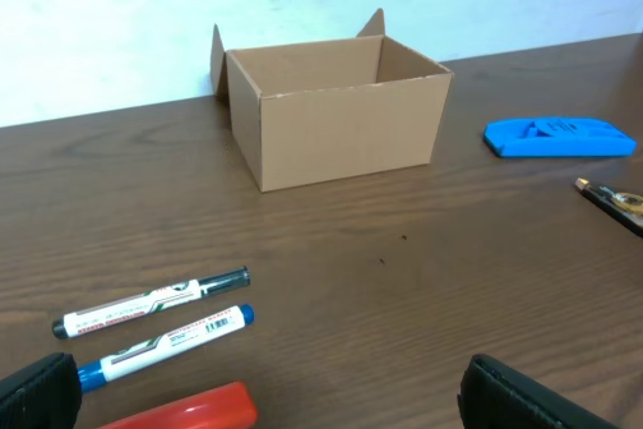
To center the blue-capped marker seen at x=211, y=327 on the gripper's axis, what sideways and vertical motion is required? You'd move 36 millimeters left and 106 millimeters down.
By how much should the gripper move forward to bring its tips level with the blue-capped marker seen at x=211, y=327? 148 millimeters along the approach axis.
